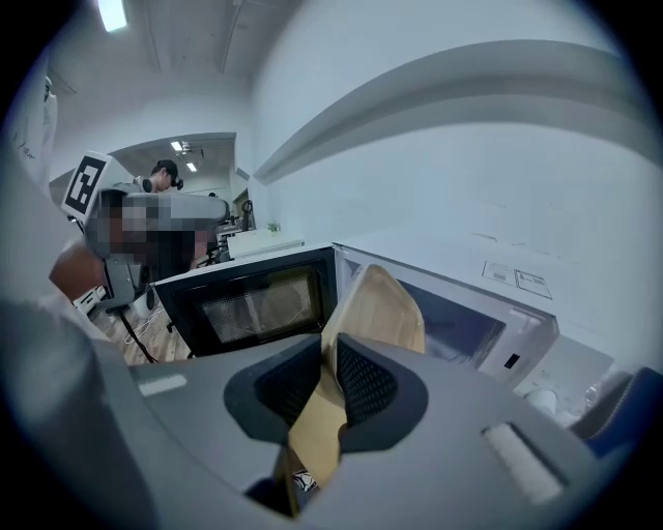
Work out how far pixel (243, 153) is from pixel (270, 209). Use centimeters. Estimated: 91.0 cm.
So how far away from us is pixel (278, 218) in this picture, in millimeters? About 1816 mm from the camera.
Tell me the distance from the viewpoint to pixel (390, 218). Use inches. I'd say 24.7 in.
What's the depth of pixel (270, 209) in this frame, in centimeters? It's 199.2 cm away.
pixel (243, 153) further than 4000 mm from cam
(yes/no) no
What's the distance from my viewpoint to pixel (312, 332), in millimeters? 351 mm.
